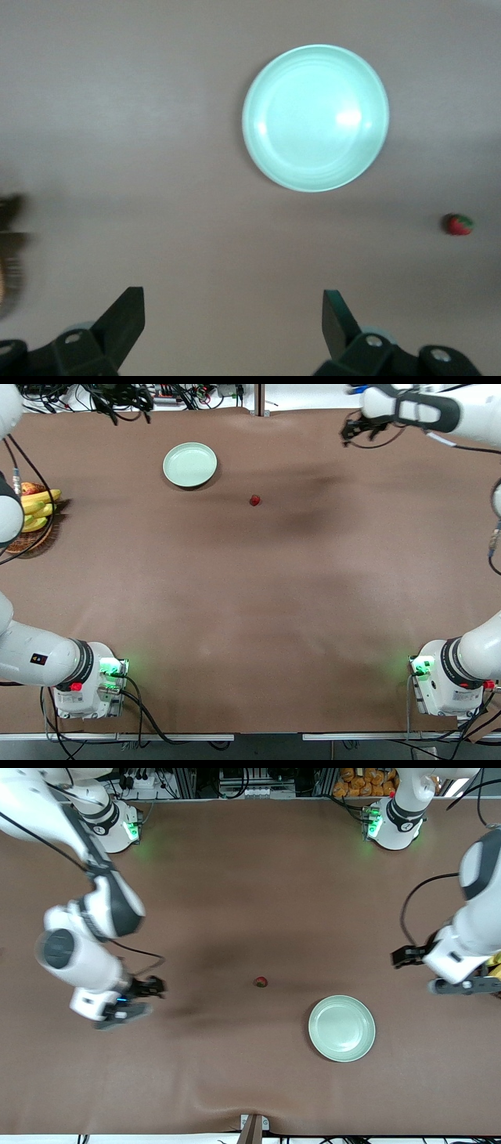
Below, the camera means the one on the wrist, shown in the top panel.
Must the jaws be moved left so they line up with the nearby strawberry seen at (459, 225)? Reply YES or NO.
NO

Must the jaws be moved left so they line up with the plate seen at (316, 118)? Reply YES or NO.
NO

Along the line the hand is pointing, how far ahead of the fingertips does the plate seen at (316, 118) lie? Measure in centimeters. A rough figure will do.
It's 29 centimeters.

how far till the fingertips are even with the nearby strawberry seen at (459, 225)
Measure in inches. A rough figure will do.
About 11 inches, forward only.

